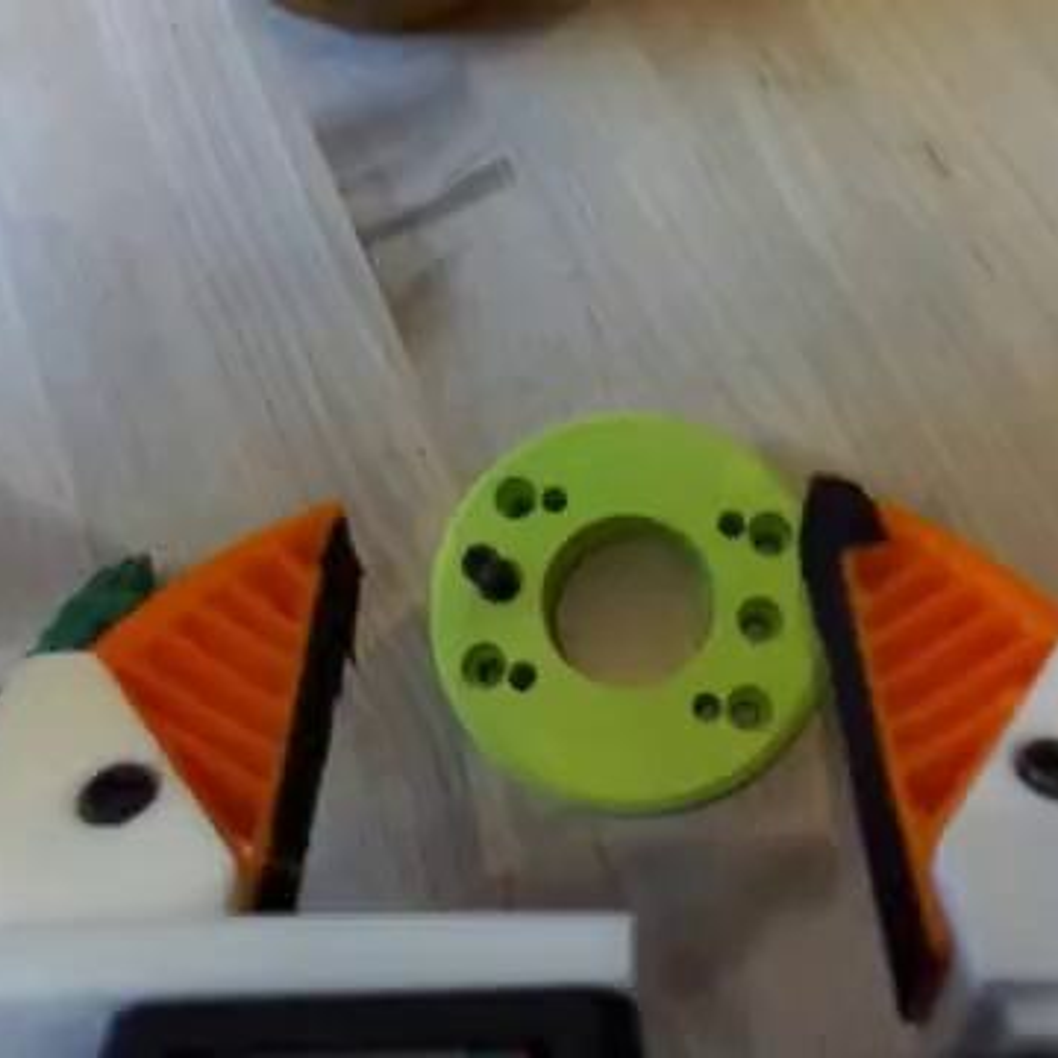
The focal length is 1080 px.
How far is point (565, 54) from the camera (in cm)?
31.7
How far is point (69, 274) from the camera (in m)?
0.303
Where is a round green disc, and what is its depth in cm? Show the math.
Location: (624, 747)
Opposite edges: (595, 418), (645, 812)
Size in the image = sqrt((645 - 595)^2 + (812 - 418)^2) = 397 px
Physical size ≈ 9.2 cm
Distance = focal length * physical size / size in the image = 1080 * 9.2 / 397 = 25.0 cm
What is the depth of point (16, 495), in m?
0.282
